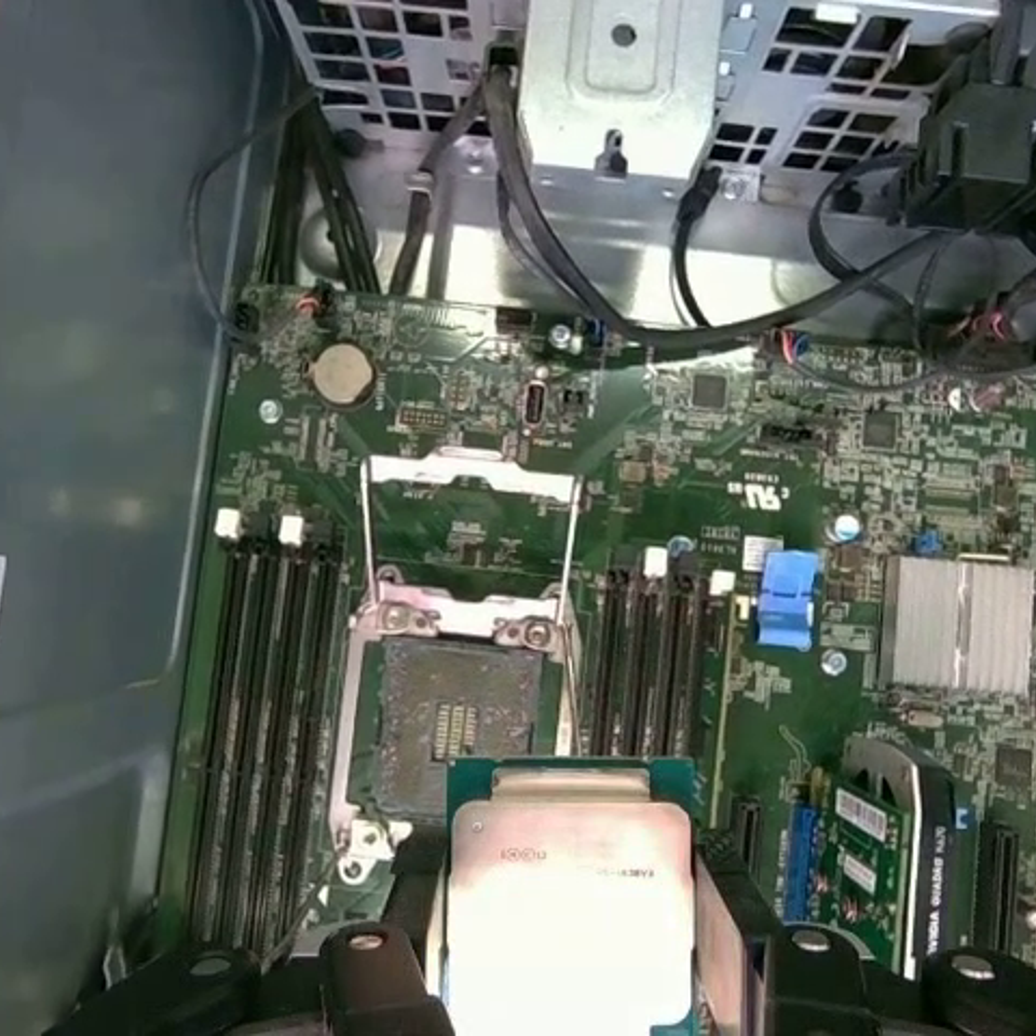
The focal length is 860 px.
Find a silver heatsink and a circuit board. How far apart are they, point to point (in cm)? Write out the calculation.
Silver heatsink: at (959, 616), depth ≈ 26.9 cm
Circuit board: at (700, 469), depth ≈ 28.6 cm
Gap across the image ≈ 9.2 cm
Depth gap = 28.6 − 26.9 = 1.7 cm
Total distance = √(gap across the image² + depth gap²) = √(9.2² + 1.7²) = 9.4 cm
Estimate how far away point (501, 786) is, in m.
0.15
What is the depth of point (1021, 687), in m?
0.27
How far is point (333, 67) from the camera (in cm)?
27.0
